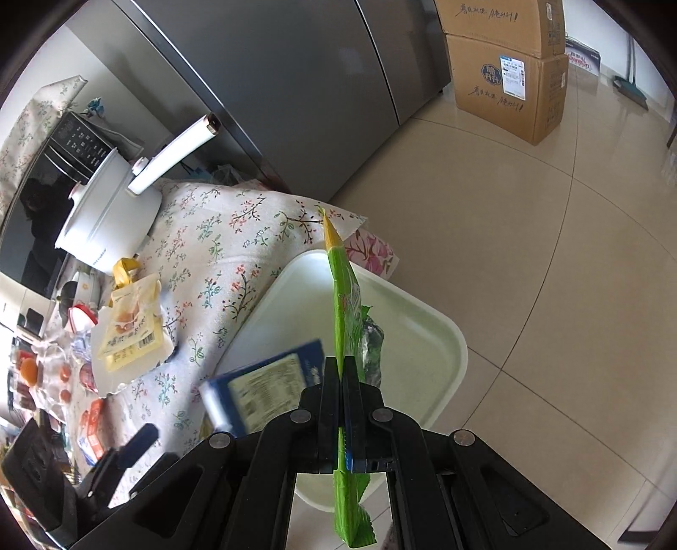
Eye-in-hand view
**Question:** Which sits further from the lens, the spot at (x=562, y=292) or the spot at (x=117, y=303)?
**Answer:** It's the spot at (x=562, y=292).

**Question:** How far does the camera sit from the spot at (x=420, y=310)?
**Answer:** Roughly 23.0cm.

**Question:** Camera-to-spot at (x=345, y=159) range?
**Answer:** Looks like 56.4cm.

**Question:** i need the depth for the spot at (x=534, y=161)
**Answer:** Roughly 50.4cm from the viewpoint.

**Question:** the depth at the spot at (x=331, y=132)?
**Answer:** I'd say 48.6cm.

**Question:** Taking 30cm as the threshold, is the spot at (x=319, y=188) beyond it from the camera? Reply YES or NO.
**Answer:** YES

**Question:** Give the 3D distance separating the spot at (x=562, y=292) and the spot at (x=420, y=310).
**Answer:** Best guess: 41.3cm.

